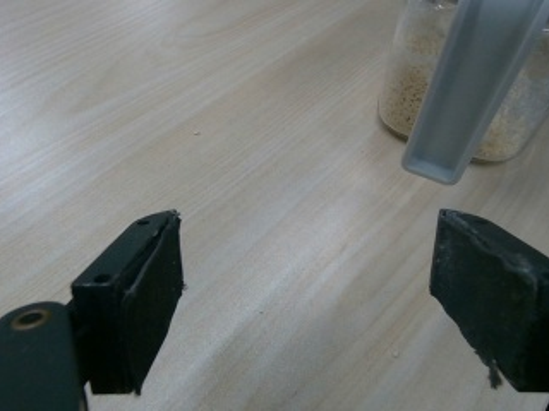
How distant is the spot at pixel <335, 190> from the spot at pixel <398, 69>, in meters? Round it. 0.06 m
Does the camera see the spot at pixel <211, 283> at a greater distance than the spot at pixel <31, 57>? No
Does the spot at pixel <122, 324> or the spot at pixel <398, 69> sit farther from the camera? The spot at pixel <398, 69>
